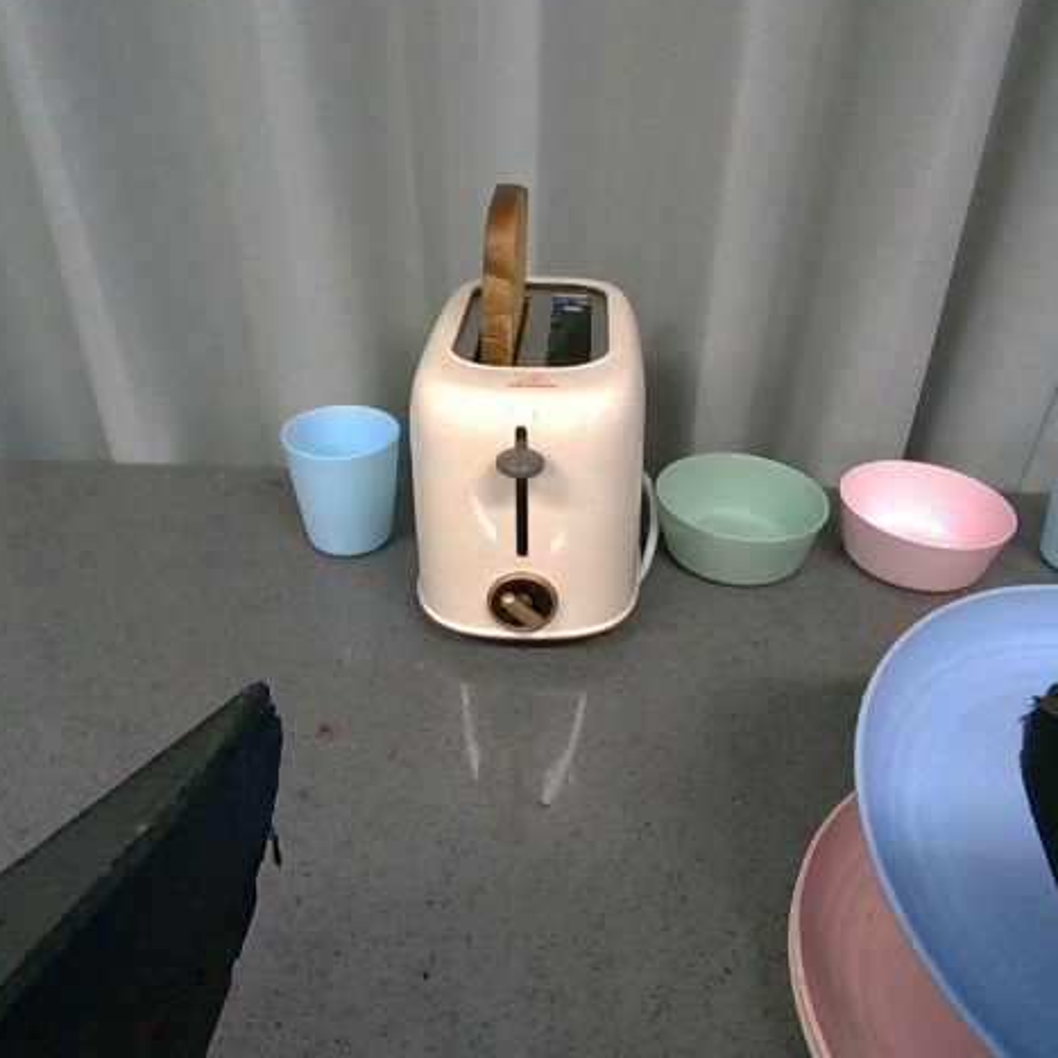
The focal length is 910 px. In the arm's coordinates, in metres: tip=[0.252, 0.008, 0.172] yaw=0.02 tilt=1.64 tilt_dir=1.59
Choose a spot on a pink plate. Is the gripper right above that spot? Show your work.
Pink plate: pixel (864, 968)
Going straight down, the gripper lands: below the picture
Offset right in the picture: about 0.119 m
Offset up in the picture: about 0.167 m
Picture right, in the arm's axes = (cos(yaw), sin(yaw)) = (cos(0.02), sin(0.02)) = (1.000, 0.020)
Picture up, in the arm's axes = (-sin(yaw), cos(yaw)) = (-0.020, 1.000)
Move = offset right * picture right + offset up * picture up = 0.119 * (1.000, 0.020) + 0.167 * (-0.020, 1.000) = (0.116, 0.169) m
New position = tip + move = (0.252, 0.008) + (0.116, 0.169) = (0.368, 0.177) m
Distance to move = sqrt(0.116^2 + 0.169^2) = 0.205 m
Lined up (within 0.02 m)? 0.205 >= 0.02, so no
